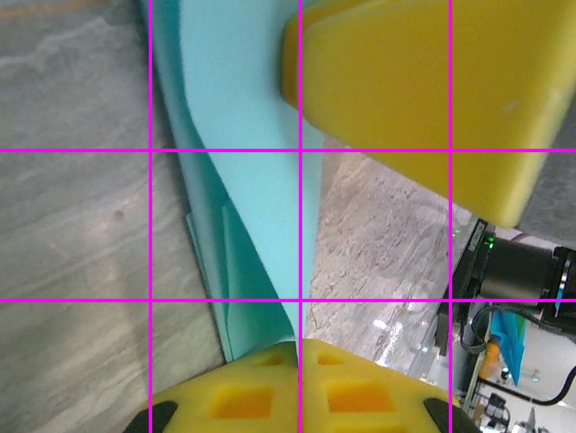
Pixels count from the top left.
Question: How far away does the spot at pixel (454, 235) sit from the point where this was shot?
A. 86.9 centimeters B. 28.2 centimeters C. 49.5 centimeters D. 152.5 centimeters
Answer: B.

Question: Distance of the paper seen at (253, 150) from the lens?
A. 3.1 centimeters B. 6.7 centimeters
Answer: B.

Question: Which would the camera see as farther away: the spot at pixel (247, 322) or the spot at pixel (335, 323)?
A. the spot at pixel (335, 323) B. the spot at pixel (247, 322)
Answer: A.

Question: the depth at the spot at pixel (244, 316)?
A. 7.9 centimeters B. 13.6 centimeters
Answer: A.

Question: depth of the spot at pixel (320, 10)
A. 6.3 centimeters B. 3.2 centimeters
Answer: A.

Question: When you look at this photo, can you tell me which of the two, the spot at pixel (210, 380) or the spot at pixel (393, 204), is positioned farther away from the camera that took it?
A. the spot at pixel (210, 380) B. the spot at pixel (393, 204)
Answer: B.

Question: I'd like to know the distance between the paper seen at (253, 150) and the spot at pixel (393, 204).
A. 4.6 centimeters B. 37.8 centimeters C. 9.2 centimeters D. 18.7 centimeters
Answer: C.

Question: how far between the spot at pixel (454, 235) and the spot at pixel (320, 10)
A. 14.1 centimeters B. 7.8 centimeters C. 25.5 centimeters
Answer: C.

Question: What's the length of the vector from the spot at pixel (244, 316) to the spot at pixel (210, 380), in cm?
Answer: 1.4 centimeters.

